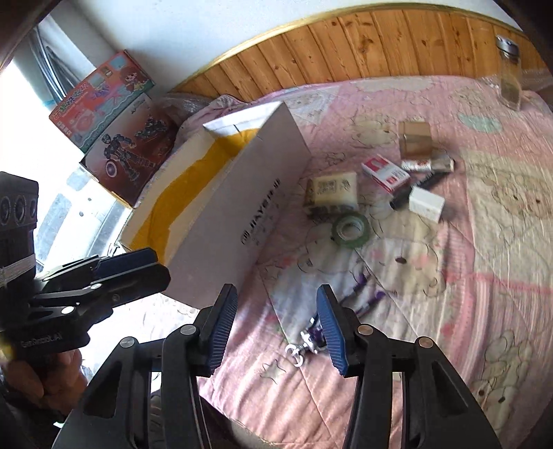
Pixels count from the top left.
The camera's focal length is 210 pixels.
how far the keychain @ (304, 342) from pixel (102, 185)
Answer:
89.3 cm
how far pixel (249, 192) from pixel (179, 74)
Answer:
85.1 cm
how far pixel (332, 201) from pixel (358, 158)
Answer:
11.3 cm
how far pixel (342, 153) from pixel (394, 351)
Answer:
33.4 cm
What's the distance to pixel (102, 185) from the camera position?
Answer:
62.2 cm
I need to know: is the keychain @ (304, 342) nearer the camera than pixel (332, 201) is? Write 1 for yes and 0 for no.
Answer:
1
